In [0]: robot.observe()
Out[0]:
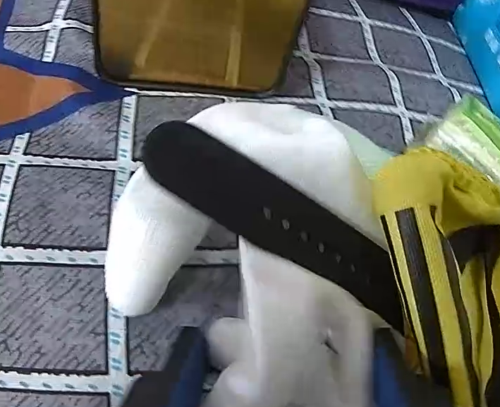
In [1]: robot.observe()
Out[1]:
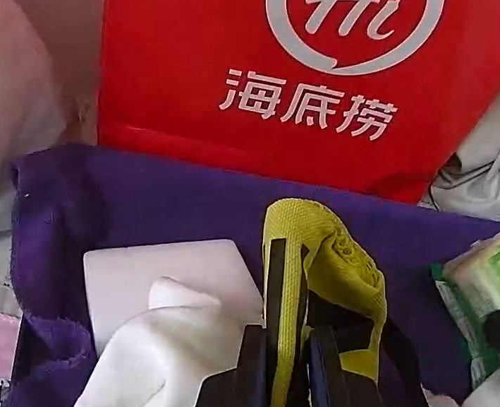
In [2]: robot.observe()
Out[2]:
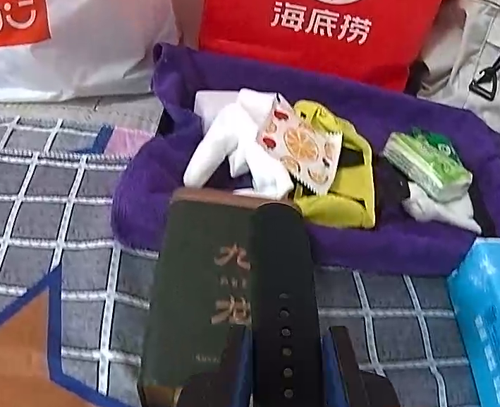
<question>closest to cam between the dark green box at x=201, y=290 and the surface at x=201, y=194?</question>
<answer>the dark green box at x=201, y=290</answer>
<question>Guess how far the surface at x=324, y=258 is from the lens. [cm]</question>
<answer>29.6 centimetres</answer>
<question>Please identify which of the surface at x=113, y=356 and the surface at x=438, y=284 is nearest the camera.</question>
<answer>the surface at x=113, y=356</answer>
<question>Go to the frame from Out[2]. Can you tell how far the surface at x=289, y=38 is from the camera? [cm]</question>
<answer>40.3 centimetres</answer>
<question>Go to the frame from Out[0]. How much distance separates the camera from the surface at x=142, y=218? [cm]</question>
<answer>10.6 centimetres</answer>
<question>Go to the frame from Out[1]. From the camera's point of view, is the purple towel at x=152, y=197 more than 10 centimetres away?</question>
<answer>yes</answer>
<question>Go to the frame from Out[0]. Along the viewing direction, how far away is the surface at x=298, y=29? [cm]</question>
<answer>15.7 centimetres</answer>
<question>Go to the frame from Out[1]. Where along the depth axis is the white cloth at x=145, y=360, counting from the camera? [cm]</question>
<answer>14.3 centimetres</answer>
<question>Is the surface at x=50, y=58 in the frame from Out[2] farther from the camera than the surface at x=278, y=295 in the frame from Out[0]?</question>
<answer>yes</answer>
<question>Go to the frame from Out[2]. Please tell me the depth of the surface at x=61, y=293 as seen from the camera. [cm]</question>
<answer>25.3 centimetres</answer>
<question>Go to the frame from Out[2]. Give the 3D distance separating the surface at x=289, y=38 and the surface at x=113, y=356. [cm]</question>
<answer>32.5 centimetres</answer>
